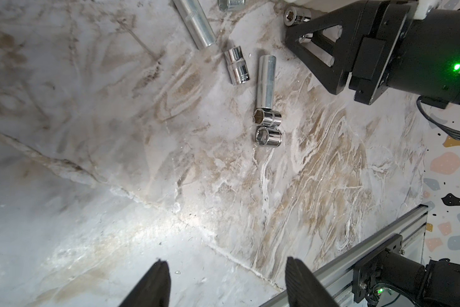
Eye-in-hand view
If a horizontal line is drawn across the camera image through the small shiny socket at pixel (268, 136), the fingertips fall below it.
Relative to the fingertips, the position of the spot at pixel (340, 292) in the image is lower.
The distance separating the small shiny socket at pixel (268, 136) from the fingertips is 14 centimeters.
